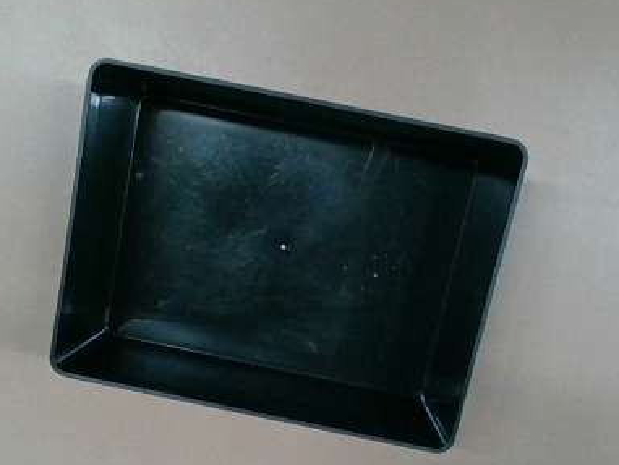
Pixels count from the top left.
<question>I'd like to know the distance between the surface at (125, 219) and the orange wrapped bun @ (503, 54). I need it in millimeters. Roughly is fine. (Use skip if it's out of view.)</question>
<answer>skip</answer>
<question>How far away from the viewer does the box @ (287, 258) sit in millimeters? Roughly is fine. (Use skip if it's out of view.)</question>
<answer>560</answer>
